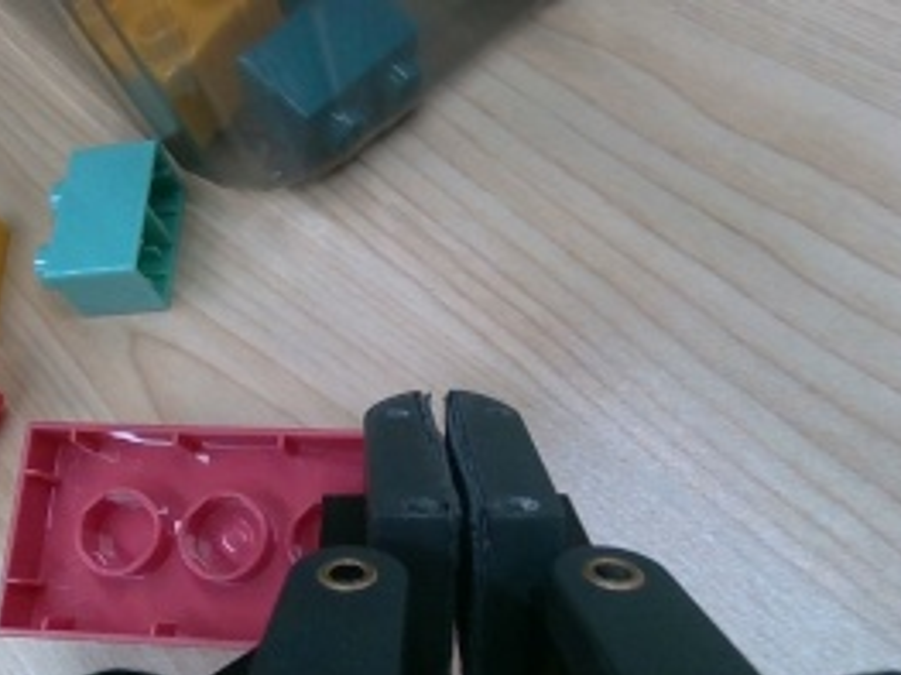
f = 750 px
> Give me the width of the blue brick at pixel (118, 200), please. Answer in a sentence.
I'd put it at 2.3 cm.
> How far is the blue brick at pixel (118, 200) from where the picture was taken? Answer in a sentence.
That's 14.5 cm.
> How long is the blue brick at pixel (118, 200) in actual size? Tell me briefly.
Probably 3.4 cm.
